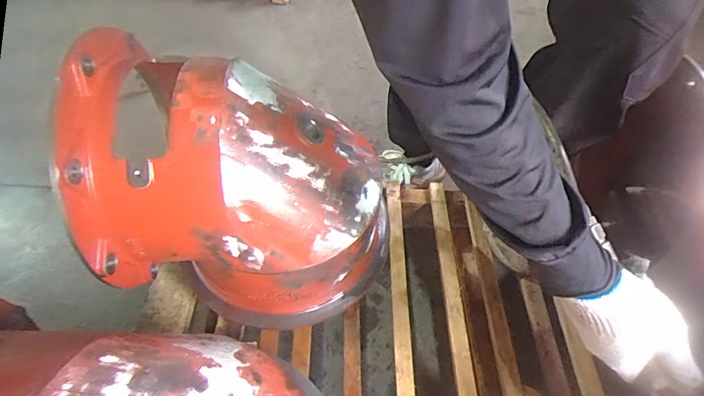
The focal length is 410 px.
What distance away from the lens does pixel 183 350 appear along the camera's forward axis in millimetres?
382

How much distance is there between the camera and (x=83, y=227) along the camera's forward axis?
0.435m

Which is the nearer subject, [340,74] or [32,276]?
[32,276]

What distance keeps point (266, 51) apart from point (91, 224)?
91.0 centimetres

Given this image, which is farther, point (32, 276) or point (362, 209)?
point (32, 276)

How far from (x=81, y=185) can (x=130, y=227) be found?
7.0 centimetres

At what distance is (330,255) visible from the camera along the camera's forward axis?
0.525 metres

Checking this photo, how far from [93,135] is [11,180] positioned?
722mm

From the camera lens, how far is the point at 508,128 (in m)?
0.301

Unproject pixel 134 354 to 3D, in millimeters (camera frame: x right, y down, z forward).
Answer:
(-185, 132, 346)

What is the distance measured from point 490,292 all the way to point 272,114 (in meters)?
0.464

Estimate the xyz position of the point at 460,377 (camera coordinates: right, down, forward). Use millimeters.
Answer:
(159, 265, 601)

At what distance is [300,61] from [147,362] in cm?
105.8

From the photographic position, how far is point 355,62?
48.81 inches

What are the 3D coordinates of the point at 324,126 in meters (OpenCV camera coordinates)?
(-0.038, -0.097, 0.554)

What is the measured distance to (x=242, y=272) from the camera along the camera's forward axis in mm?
515

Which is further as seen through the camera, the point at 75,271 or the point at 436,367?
the point at 75,271

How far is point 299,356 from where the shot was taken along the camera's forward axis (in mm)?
624

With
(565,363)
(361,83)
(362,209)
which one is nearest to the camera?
(362,209)

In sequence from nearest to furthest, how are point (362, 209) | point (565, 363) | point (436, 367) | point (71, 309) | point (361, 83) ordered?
point (362, 209) → point (565, 363) → point (436, 367) → point (71, 309) → point (361, 83)

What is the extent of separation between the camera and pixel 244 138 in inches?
17.67

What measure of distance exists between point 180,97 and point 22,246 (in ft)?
2.438

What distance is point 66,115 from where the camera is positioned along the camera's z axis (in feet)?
1.282
